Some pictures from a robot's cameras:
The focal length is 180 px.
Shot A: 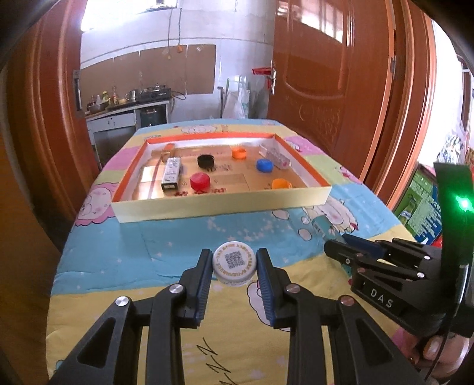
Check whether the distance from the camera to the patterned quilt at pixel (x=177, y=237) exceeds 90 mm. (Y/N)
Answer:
Y
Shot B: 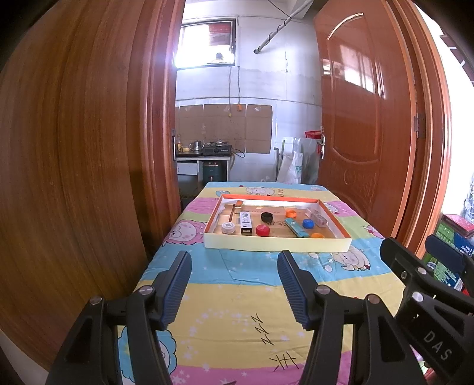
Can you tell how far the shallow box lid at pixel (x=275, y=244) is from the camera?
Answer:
Relative to the camera, the shallow box lid at pixel (x=275, y=244) sits at a depth of 326 mm.
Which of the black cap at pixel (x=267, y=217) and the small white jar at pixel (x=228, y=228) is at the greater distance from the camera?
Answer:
Depth comparison of the black cap at pixel (x=267, y=217) and the small white jar at pixel (x=228, y=228): the farther is the black cap.
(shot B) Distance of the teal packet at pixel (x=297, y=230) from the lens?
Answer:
Measured from the camera, the teal packet at pixel (x=297, y=230) is 387 mm away.
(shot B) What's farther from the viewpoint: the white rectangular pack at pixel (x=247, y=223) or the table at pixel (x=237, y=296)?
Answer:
Between the white rectangular pack at pixel (x=247, y=223) and the table at pixel (x=237, y=296), the object deeper in the scene is the white rectangular pack.
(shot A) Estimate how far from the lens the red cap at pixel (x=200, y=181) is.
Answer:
Relative to the camera, the red cap at pixel (x=200, y=181) sits at a depth of 258 mm.
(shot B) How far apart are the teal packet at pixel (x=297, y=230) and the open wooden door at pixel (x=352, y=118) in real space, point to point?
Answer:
In the real scene, the teal packet at pixel (x=297, y=230) and the open wooden door at pixel (x=352, y=118) are separated by 832 mm, point to point.
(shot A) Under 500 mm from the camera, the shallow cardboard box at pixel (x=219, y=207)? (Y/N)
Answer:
Y
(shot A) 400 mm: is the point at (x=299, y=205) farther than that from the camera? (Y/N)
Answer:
N
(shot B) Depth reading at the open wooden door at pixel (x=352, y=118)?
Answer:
The scene depth at the open wooden door at pixel (x=352, y=118) is 762 mm.
